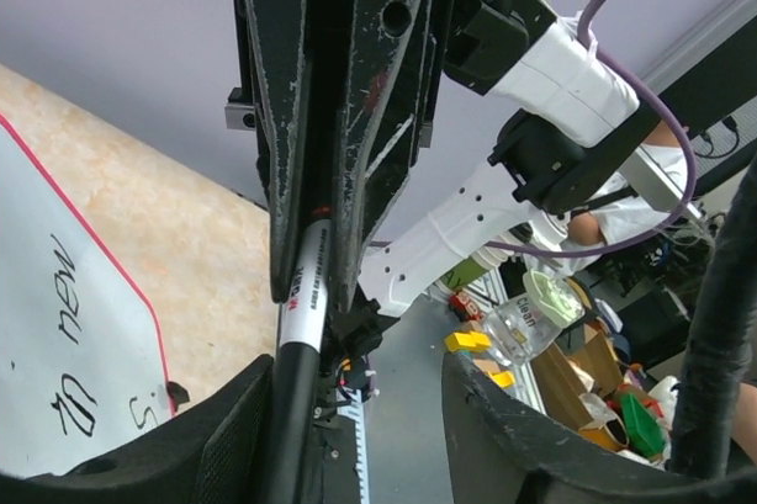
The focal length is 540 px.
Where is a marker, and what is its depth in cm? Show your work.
Pixel: (302, 313)
Opposite edges: (276, 361), (318, 366)
Apparent size = √((318 - 276)² + (366 - 361)²) = 42 px
Real size ≈ 1.0 cm
Depth = focal length × real size / apparent size = 540 × 1.0 / 42 = 12.9 cm
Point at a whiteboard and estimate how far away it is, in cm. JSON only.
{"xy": [65, 369], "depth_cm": 29.7}
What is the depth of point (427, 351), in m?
0.88
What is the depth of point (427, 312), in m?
0.96
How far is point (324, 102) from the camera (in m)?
0.15
